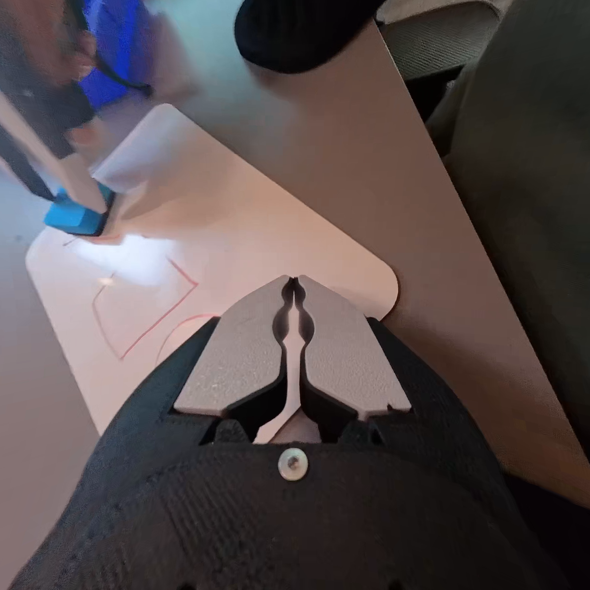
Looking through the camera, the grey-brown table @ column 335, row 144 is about 19.2 cm away.
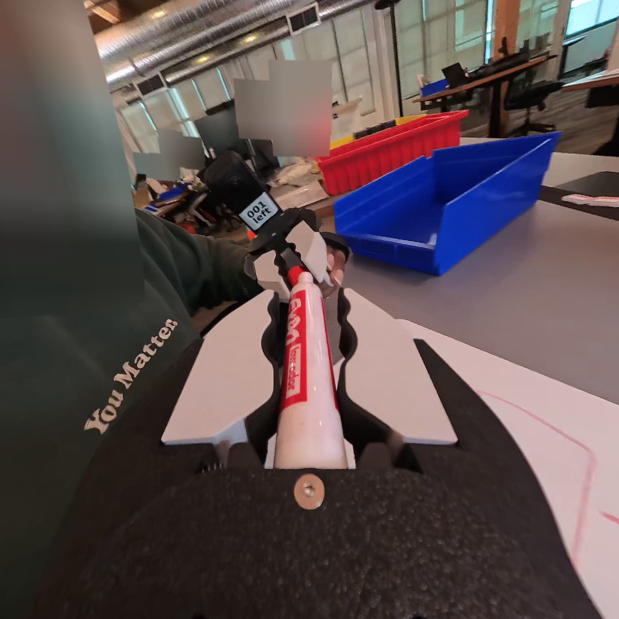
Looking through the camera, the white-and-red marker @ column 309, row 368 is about 8.0 cm away.
